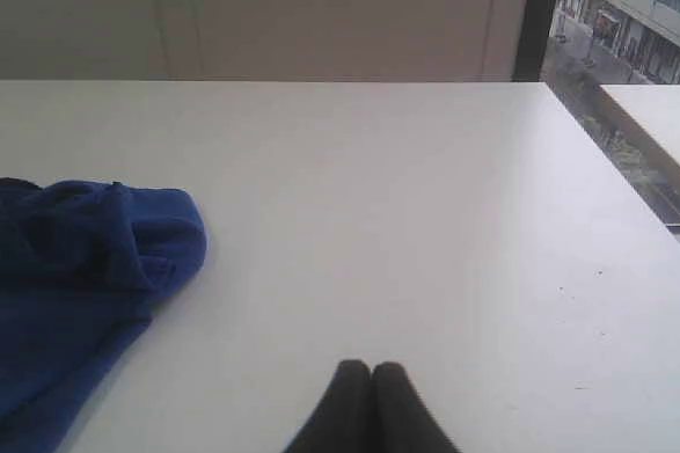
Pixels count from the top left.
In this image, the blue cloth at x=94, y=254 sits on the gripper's left.
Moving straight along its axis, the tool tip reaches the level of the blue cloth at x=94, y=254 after 24cm.
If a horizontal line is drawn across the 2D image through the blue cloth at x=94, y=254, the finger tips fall below it.
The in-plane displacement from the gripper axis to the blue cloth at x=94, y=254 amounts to 17cm to the left and 5cm down.
